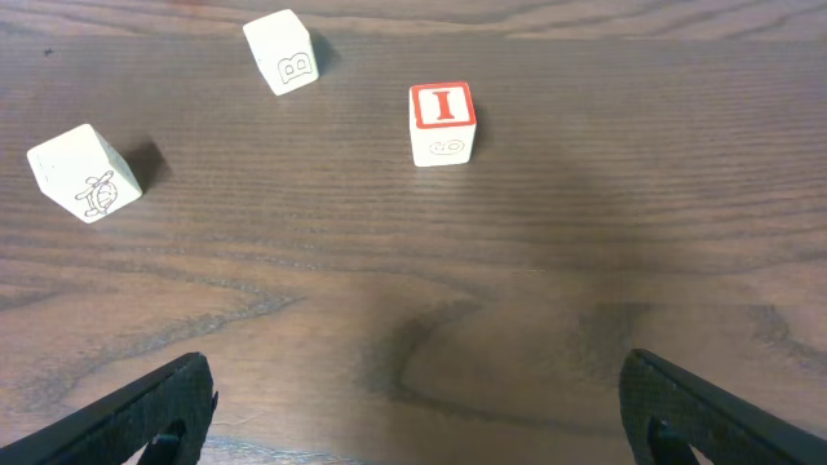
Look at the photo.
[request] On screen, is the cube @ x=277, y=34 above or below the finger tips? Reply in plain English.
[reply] In the photo, the cube @ x=277, y=34 is above the finger tips.
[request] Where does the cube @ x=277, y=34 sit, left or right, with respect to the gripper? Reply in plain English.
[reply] Easy: left.
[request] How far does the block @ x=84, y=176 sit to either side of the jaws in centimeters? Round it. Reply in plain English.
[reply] 15 centimetres to the left.
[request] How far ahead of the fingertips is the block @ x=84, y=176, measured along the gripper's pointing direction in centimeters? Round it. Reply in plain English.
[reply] Still 11 centimetres.
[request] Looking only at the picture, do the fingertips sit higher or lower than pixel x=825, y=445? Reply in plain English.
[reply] In the picture, the fingertips appear higher than pixel x=825, y=445.
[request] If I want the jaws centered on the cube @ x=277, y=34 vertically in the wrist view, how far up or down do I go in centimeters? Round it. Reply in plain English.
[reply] Around 7 centimetres up, I think.
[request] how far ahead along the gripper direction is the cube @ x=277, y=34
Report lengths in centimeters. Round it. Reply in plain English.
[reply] Approx. 18 centimetres.
